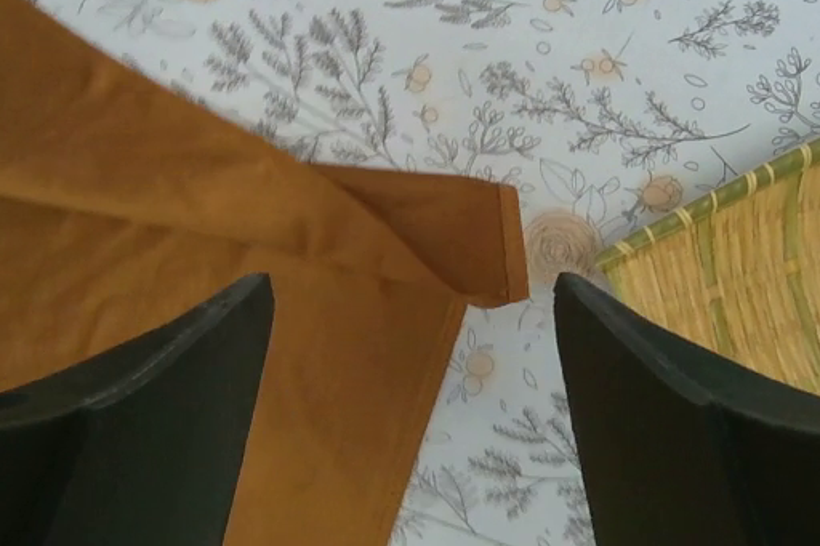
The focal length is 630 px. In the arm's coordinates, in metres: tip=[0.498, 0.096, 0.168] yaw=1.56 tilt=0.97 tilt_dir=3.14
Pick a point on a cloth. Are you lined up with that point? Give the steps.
Cloth: at (84, 204)
Going straight down, the gripper lands at: (420, 279)
Error right in the picture: about -0.159 m
Error up in the picture: about 0.035 m
Picture right, in the arm's axes = (cos(yaw), sin(yaw)) = (cos(1.56), sin(1.56)) = (0.011, 1.000)
Picture up, in the arm's axes = (-sin(yaw), cos(yaw)) = (-1.000, 0.011)
Move = error right * picture right + error up * picture up = -0.159 * (0.011, 1.000) + 0.035 * (-1.000, 0.011) = (-0.037, -0.159) m
Target = tip + move = (0.498, 0.096) + (-0.037, -0.159) = (0.461, -0.063) m
Distance to move = sqrt((-0.037)^2 + (-0.159)^2) = 0.163 m
Lined up (within 0.02 m)? 0.163 >= 0.02, so no
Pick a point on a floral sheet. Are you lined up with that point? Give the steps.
Floral sheet: at (593, 12)
Going straight down, the gripper lands at: (420, 279)
Error right in the picture: about 0.085 m
Error up in the picture: about 0.129 m
Picture right, in the arm's axes = (cos(yaw), sin(yaw)) = (cos(1.56), sin(1.56)) = (0.011, 1.000)
Picture up, in the arm's axes = (-sin(yaw), cos(yaw)) = (-1.000, 0.011)
Move = error right * picture right + error up * picture up = 0.085 * (0.011, 1.000) + 0.129 * (-1.000, 0.011) = (-0.128, 0.086) m
Target = tip + move = (0.498, 0.096) + (-0.128, 0.086) = (0.370, 0.182) m
Distance to move = sqrt((-0.128)^2 + 0.086^2) = 0.154 m
Lined up (within 0.02 m)? 0.154 >= 0.02, so no
